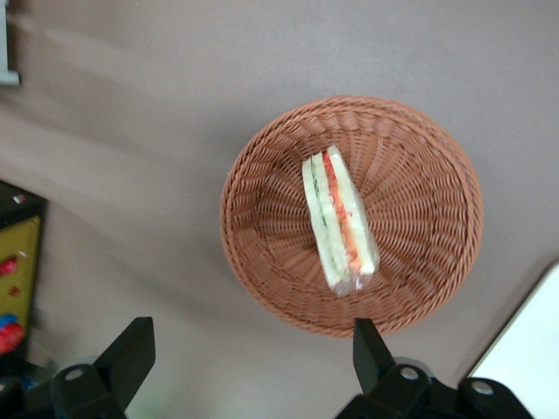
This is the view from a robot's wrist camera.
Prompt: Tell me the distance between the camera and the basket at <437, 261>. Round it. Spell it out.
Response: forty centimetres

